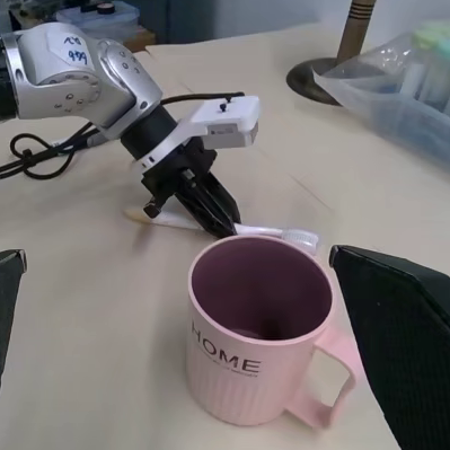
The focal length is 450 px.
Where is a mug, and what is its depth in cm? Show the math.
Pixel: (264, 299)
Edges: (274, 418), (277, 240)
Size in pixels = √((277 − 274)² + (418 − 240)²) = 178 px
True size ≈ 11.3 cm
Distance = focal length × true size ÷ size in pixels = 450 × 11.3 ÷ 178 = 28.6 cm
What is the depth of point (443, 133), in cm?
49.1
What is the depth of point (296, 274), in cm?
26.7
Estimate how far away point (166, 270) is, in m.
0.394
